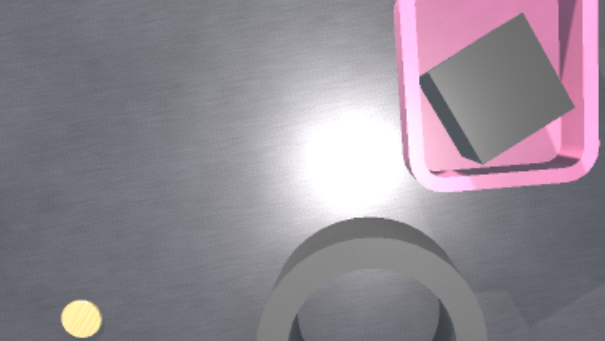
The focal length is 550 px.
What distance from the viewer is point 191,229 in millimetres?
291

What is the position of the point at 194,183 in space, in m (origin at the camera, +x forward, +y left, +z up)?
(0.288, 0.054, -0.007)

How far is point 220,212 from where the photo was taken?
0.289 metres

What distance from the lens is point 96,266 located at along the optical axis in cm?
29.7

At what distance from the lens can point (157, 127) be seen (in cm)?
28.7

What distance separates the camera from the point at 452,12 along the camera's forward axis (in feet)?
0.871

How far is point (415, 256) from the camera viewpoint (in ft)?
0.768

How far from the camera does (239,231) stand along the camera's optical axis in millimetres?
289

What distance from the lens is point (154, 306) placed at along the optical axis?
0.297 meters

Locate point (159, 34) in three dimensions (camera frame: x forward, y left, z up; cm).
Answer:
(28.2, 6.9, 6.6)
